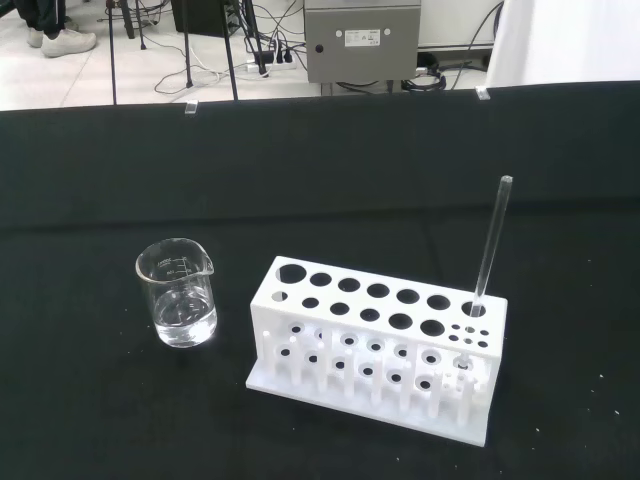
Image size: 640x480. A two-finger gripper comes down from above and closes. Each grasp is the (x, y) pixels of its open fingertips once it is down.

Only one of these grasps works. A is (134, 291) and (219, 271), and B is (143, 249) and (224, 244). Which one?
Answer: A

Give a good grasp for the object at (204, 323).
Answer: [[131, 291], [220, 268]]

